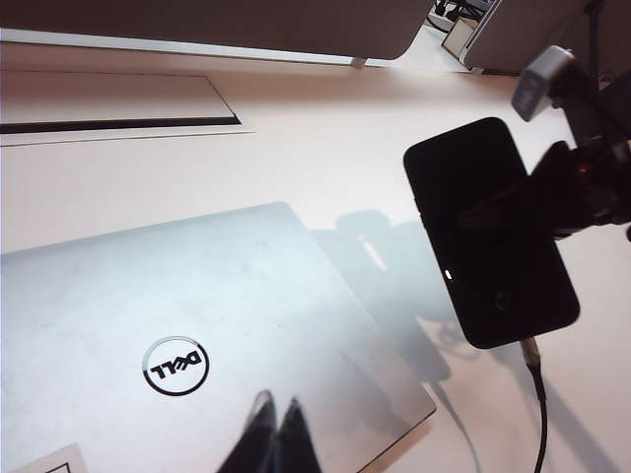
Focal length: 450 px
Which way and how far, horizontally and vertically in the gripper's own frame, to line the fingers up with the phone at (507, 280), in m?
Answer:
right: 0.136 metres and down: 0.100 metres
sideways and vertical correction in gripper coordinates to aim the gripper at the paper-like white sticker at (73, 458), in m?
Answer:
left: 0.119 metres and down: 0.130 metres
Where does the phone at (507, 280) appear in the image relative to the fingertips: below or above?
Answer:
above
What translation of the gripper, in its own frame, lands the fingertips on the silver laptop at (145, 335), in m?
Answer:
left: 0.106 metres, down: 0.115 metres and forward: 0.156 metres
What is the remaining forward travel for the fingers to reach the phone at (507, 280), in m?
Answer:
0.199 metres
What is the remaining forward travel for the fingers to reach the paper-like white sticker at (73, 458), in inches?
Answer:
3.1 inches
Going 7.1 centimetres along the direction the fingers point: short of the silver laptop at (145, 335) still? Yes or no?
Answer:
yes
